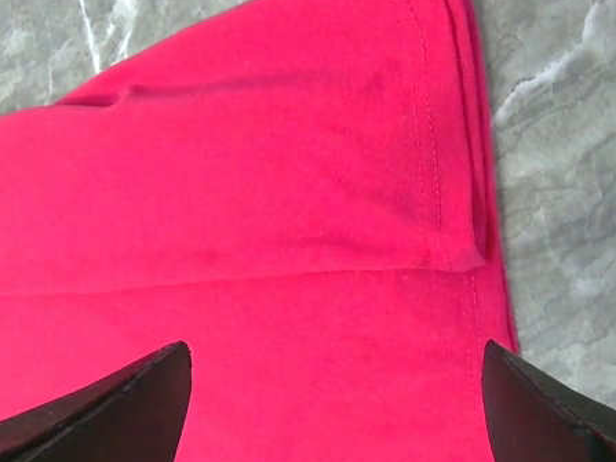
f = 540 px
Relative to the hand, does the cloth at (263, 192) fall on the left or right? left
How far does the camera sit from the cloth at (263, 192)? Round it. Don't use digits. ten inches
